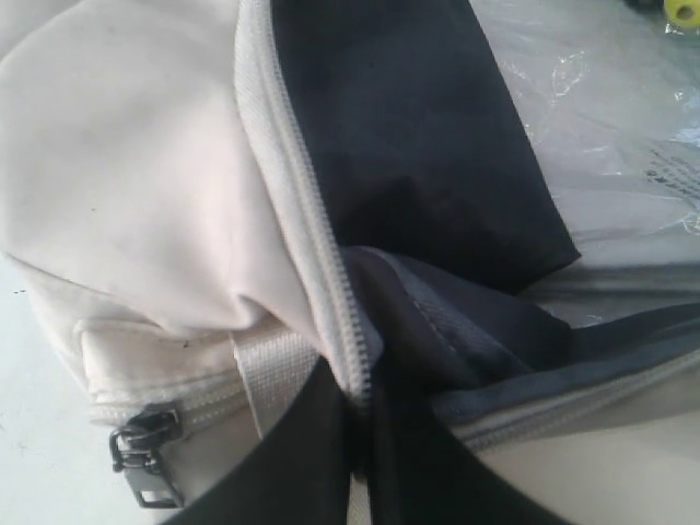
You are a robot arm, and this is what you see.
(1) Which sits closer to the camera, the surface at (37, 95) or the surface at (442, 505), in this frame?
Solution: The surface at (442, 505)
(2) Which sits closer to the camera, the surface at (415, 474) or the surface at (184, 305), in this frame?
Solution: The surface at (415, 474)
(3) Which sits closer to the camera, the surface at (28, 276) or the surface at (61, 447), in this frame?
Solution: The surface at (28, 276)
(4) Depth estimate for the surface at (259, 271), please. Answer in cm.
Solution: About 10.3 cm
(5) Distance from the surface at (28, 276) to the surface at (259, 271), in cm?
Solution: About 5.0 cm
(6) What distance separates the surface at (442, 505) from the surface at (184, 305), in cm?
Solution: About 6.6 cm
